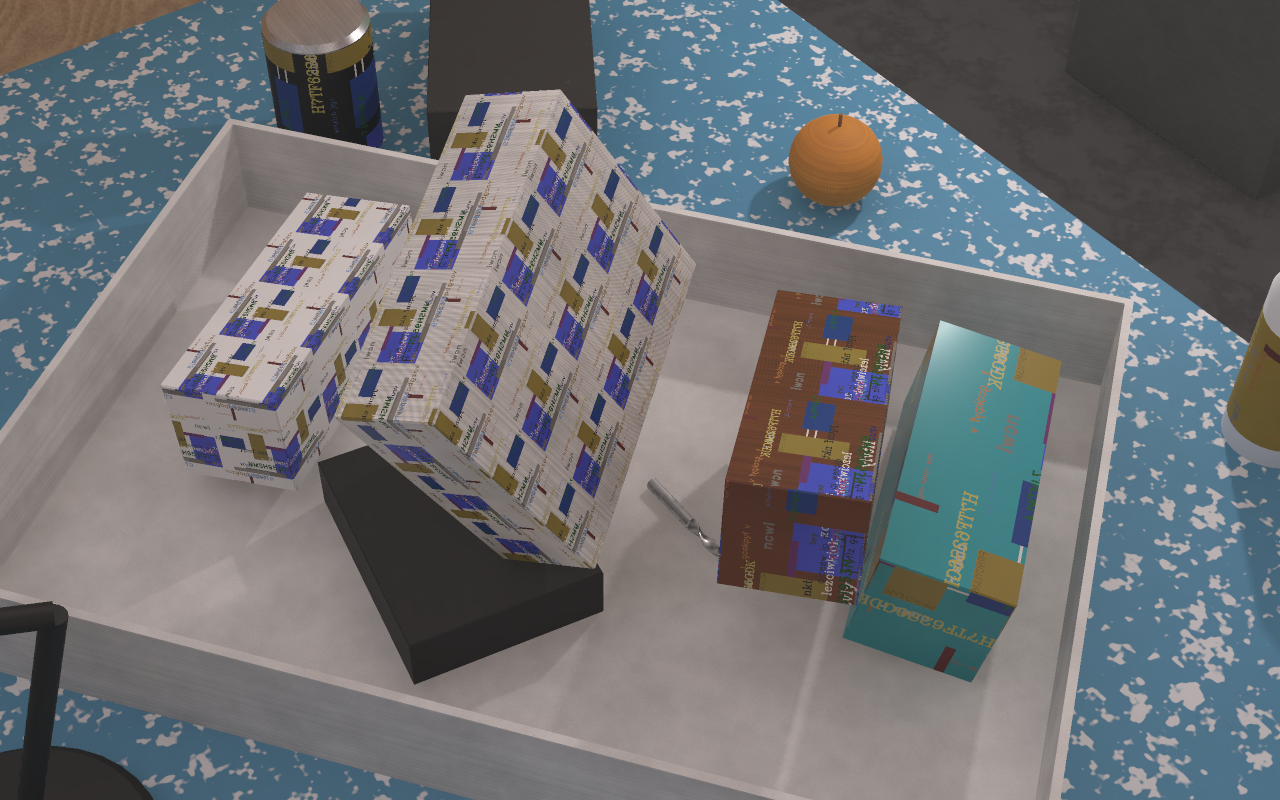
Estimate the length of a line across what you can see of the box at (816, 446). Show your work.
Physical size: about 7.4 cm
Endpoints: (737, 434), (880, 456)
Size in pixels = sqrt((880 - 737)^2 + (456 - 434)^2) = 145 px
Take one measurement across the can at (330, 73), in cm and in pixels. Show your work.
Physical size: about 7.3 cm
Endpoints: (269, 80), (375, 68)
Size in pixels = sqrt((375 - 269)^2 + (80 - 68)^2) = 107 px
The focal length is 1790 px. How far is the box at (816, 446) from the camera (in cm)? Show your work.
Depth = focal length * physical size / size in pixels = 1790 * 7.4 / 145 = 91.4 cm
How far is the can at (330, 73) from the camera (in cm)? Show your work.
Depth = focal length * physical size / size in pixels = 1790 * 7.3 / 107 = 122.1 cm
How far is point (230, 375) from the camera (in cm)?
101.4
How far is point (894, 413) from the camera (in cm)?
111.7
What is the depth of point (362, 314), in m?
1.089
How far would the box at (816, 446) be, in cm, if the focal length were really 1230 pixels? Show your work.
Depth = focal length * physical size / size in pixels = 1230 * 7.4 / 145 = 62.8 cm
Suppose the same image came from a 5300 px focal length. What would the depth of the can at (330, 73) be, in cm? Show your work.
Depth = focal length * physical size / size in pixels = 5300 * 7.3 / 107 = 361.6 cm
